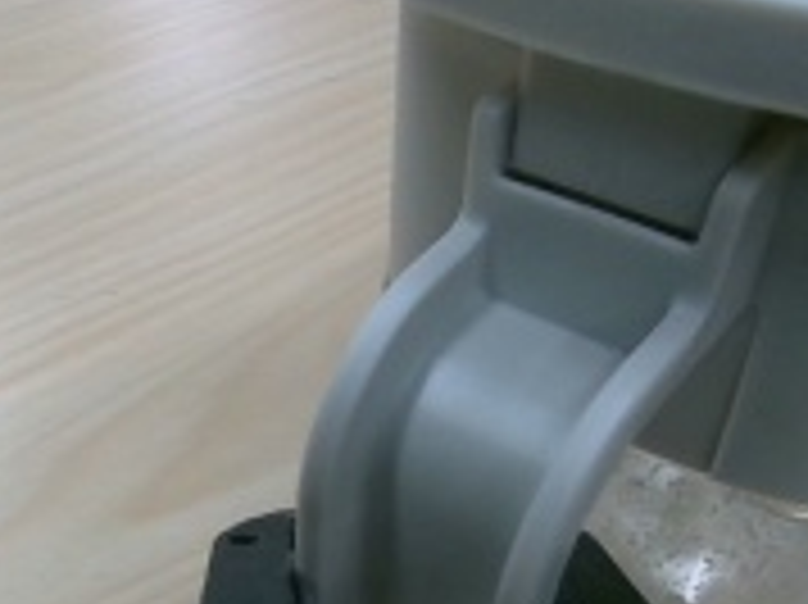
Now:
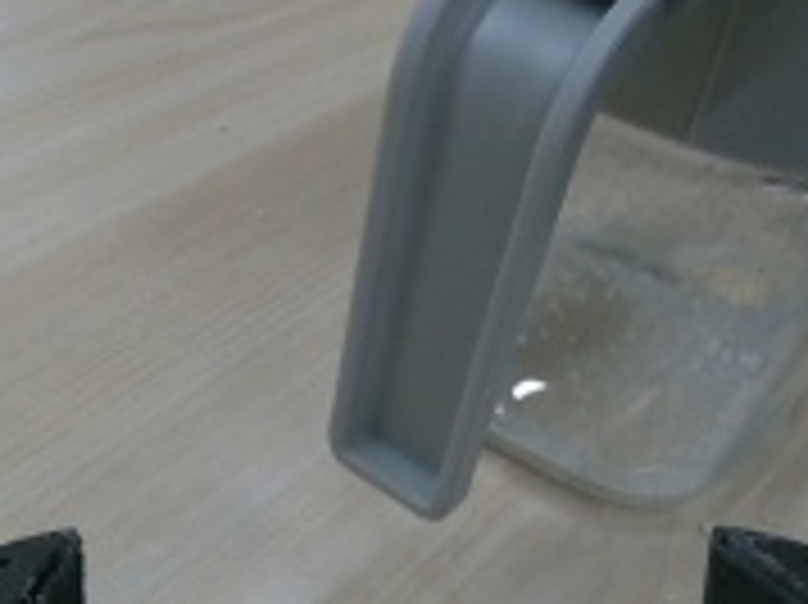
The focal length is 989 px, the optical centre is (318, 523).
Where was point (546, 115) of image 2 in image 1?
moved
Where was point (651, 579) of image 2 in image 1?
out of view
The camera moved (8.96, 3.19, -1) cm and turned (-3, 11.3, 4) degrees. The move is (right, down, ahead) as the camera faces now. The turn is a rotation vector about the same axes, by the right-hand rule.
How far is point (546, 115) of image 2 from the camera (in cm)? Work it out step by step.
Match in image 1: it moved, so can't triangulate
Depth by eye ≈ 10.4 cm
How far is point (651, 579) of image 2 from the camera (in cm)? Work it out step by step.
Match in image 1: out of view, so can't triangulate
Depth by eye ≈ 17.0 cm
